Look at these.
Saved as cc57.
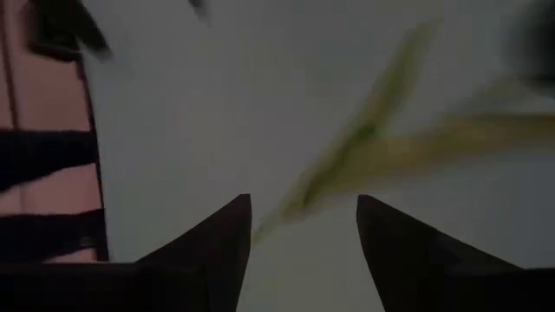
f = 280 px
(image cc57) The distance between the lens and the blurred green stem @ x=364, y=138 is 21 cm.
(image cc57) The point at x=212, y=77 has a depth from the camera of 26 cm.
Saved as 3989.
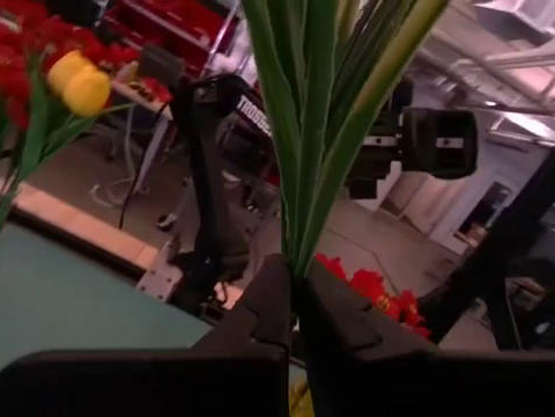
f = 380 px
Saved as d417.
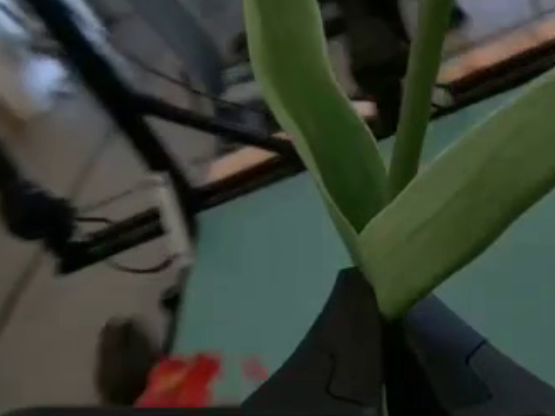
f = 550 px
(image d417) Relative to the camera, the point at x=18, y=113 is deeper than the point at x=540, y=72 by 464 cm.
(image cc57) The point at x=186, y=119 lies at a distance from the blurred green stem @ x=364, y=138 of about 17 cm.
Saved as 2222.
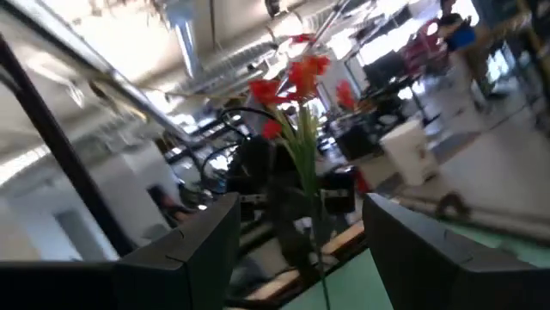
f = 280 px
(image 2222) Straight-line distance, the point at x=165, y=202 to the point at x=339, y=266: 473 cm.
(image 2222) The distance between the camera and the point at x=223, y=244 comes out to 8 cm.
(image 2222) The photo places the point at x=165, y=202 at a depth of 497 cm.
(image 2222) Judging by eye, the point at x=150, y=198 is 489 cm from the camera.
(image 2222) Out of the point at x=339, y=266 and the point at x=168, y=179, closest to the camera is the point at x=339, y=266.
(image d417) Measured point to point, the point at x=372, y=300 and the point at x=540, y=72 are 81 cm apart.
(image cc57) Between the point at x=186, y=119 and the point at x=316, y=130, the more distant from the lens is the point at x=186, y=119.
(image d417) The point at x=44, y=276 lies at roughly 307 cm from the camera.
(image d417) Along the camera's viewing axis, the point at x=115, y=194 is 345 cm out.
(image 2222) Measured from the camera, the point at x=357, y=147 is 493 cm away.
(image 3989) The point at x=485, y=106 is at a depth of 443 cm.
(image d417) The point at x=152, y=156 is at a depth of 86 cm.
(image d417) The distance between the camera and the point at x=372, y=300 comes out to 9 cm.
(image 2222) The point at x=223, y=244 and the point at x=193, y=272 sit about 2 cm from each other.
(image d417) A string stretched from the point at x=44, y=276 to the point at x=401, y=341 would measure 326 cm.
